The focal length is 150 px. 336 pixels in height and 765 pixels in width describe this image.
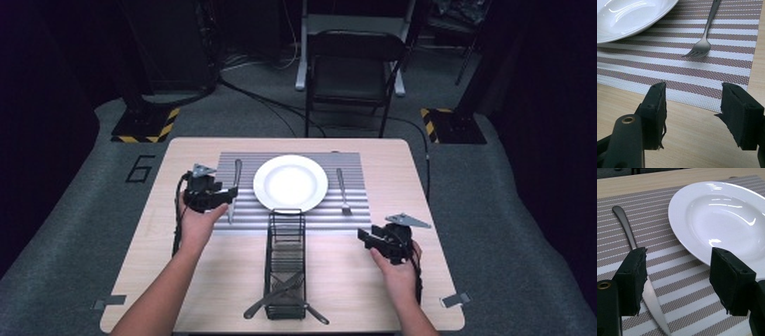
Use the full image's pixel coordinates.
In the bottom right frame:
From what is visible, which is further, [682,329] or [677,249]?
[677,249]

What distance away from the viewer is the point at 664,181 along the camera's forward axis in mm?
346

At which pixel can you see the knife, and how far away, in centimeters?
(627, 229), 23.7 centimeters

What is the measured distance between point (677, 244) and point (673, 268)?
44mm

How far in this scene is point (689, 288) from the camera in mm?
210

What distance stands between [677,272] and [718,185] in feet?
0.65

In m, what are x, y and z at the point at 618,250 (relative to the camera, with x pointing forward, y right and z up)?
(0.221, -0.095, 0.003)

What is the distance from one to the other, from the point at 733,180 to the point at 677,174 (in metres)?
0.14

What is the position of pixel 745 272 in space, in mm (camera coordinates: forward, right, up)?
(77, 31, -10)

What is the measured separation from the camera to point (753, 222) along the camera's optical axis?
0.968 ft

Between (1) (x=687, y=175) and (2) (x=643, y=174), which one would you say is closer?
(2) (x=643, y=174)

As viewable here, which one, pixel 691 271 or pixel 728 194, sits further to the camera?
pixel 728 194

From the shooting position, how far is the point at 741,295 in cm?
7.7

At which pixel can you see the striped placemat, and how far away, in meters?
[597, 223], 0.241 meters

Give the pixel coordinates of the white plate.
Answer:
(735, 220)

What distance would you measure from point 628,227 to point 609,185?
0.442ft

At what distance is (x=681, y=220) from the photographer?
239 mm

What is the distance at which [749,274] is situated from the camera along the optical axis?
2.92 inches

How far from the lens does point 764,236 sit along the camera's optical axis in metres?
0.28

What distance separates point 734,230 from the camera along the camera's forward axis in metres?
0.28
